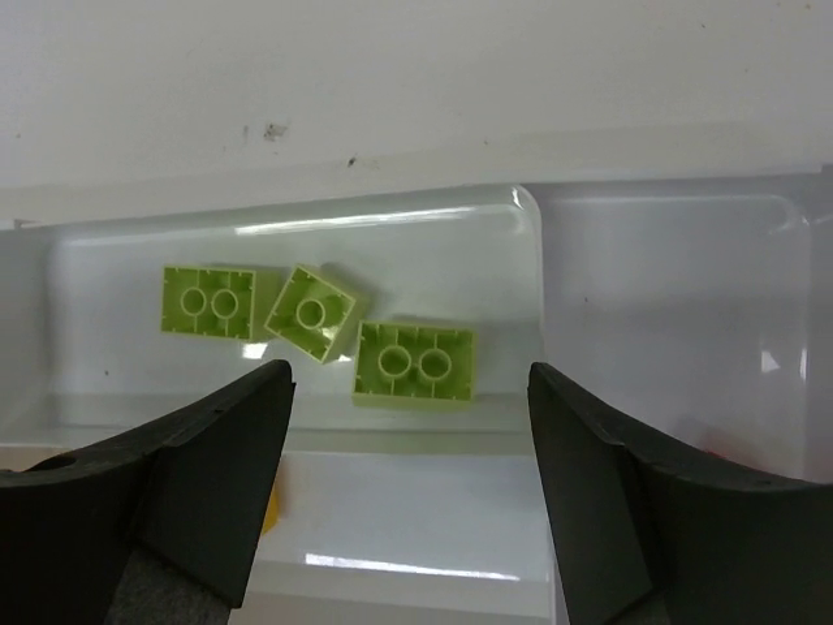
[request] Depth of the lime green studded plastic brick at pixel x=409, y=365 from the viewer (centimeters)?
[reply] It's about 20.6 centimeters away.
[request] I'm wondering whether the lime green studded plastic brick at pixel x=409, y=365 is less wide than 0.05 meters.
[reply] yep
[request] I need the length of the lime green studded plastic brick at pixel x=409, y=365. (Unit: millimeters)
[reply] I'd put the lime green studded plastic brick at pixel x=409, y=365 at 49 millimeters.
